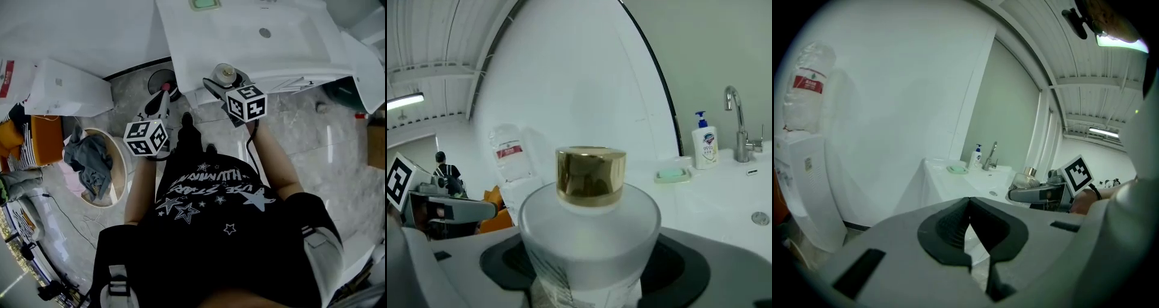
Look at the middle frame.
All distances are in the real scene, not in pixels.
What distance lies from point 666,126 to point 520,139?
1051 mm

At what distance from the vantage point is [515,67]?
1.063 metres

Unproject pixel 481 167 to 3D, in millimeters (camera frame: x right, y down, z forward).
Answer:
(-2270, 278, 2435)

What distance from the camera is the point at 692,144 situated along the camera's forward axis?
463 mm

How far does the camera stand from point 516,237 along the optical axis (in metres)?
0.075

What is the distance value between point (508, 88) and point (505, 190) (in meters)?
1.067

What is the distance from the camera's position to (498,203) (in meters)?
1.674

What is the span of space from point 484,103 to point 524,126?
60.66 inches

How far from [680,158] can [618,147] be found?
11.21 inches

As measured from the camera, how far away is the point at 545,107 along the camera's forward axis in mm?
866

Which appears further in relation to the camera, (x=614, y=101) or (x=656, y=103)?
(x=614, y=101)

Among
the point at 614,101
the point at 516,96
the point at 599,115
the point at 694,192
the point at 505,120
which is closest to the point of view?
the point at 694,192

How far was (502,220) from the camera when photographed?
46.60 inches

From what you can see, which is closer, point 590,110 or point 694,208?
point 694,208

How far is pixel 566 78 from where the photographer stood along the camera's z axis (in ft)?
2.317

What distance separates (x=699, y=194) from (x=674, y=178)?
0.111 meters

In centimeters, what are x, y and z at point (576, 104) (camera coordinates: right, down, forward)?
(-2.1, -28.5, 69.7)

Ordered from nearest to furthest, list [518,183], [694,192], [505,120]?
[694,192] < [518,183] < [505,120]

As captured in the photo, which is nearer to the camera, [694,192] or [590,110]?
[694,192]

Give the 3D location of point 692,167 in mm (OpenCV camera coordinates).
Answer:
(426, 42, 356)

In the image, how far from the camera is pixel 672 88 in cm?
47.3

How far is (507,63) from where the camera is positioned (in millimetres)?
1169

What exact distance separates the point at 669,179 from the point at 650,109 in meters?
0.299
